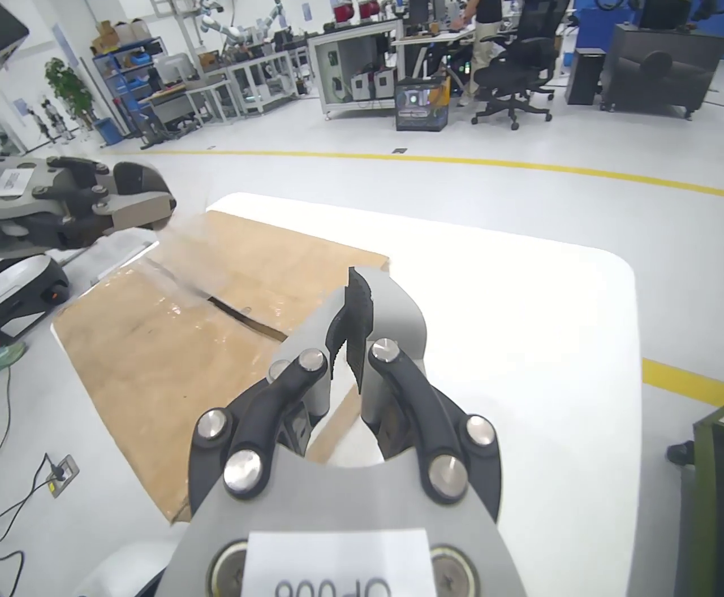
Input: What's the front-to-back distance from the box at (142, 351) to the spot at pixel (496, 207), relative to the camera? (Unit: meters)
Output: 1.328m
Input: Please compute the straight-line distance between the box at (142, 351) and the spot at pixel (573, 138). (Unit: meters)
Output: 2.968m
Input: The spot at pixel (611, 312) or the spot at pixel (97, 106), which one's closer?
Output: The spot at pixel (611, 312)
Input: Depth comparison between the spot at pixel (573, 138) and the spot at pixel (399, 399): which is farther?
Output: The spot at pixel (573, 138)
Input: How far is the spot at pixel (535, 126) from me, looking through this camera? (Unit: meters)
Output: 2.265m
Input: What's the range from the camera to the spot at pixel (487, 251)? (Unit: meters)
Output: 0.463m
